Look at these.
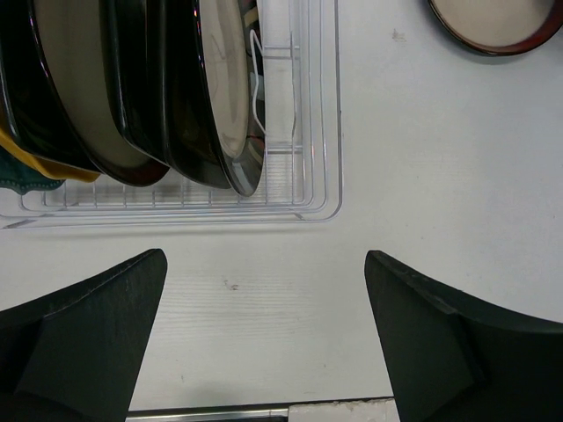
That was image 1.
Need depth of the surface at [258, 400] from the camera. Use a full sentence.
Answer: From where the picture was taken, the surface at [258, 400] is about 39.6 centimeters away.
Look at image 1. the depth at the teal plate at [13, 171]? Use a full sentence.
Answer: The z-distance from the camera to the teal plate at [13, 171] is 25.2 centimeters.
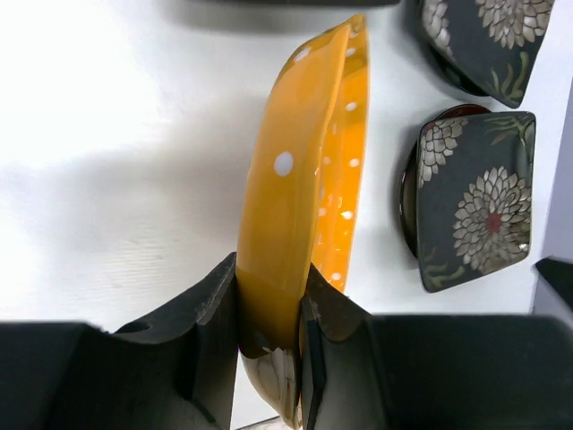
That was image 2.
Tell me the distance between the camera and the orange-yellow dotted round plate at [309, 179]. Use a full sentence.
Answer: From the lens, the orange-yellow dotted round plate at [309, 179] is about 8.8 centimeters away.
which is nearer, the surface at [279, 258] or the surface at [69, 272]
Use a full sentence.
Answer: Comparing the surface at [279, 258] and the surface at [69, 272], the smaller distance from the camera belongs to the surface at [279, 258].
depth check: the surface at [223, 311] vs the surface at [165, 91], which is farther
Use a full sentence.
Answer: Checking the surface at [223, 311] against the surface at [165, 91], the farther from the camera turns out to be the surface at [165, 91].
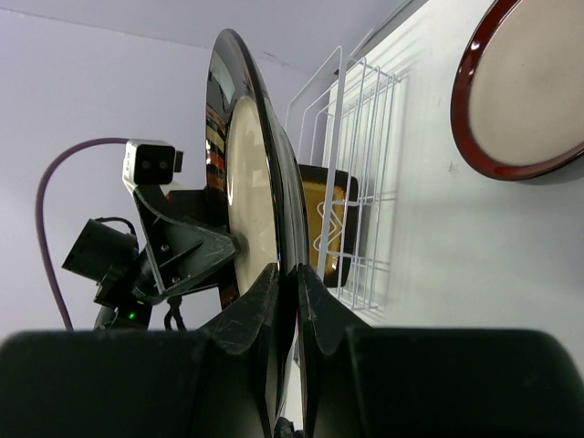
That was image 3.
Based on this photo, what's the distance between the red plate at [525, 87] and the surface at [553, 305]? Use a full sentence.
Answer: The red plate at [525, 87] and the surface at [553, 305] are 19.9 centimeters apart.
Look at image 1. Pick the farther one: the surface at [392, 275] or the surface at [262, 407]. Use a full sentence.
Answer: In terms of distance to the camera, between the surface at [392, 275] and the surface at [262, 407] the larger belongs to the surface at [262, 407].
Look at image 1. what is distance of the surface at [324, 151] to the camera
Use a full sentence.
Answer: The depth of the surface at [324, 151] is 40.3 centimeters.
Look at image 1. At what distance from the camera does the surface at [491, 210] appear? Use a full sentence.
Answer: The camera depth at the surface at [491, 210] is 42.6 centimeters.
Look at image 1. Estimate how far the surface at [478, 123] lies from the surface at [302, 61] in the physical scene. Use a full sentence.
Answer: The straight-line distance between the surface at [302, 61] and the surface at [478, 123] is 23.2 centimeters.
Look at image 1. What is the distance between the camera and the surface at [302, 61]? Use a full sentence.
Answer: From where the picture was taken, the surface at [302, 61] is about 39.9 centimeters away.
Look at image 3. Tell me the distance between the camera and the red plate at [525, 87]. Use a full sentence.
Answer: From where the picture was taken, the red plate at [525, 87] is about 33.4 centimeters away.
